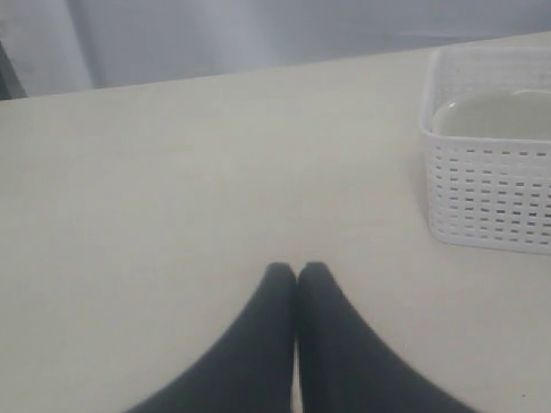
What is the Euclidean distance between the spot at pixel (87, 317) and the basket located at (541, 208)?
12.2 inches
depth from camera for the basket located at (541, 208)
14.2 inches
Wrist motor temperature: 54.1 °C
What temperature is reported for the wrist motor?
54.1 °C
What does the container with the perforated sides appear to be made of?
It appears to be made of plastic.
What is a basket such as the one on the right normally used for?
It is normally used for holding, storing or carrying items.
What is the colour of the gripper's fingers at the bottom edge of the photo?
The gripper's fingers are dark grey.
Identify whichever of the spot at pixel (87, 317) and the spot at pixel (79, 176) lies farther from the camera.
The spot at pixel (79, 176)
